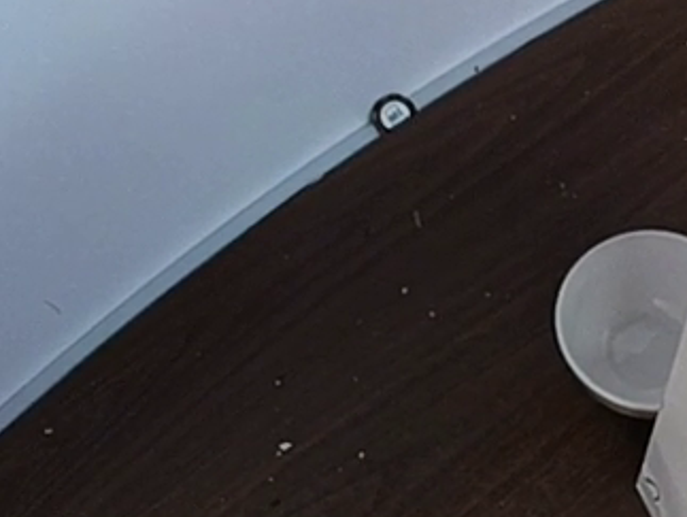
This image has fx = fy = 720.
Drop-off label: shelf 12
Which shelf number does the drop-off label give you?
Shelf 12
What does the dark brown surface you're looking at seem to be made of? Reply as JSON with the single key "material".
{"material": "wood or wood-look laminate"}
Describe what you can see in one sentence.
A dark brown wood-grain surface scattered with small pale crumbs has a white bowl partly behind a white object at the right, a pale bluish-grey area across the upper left, and a small round black-and-white item at that area's edge.
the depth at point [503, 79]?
59.5 cm
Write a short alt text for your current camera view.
A white bowl on a crumb-strewn dark wood-grain surface beside a pale, curved-edged area.
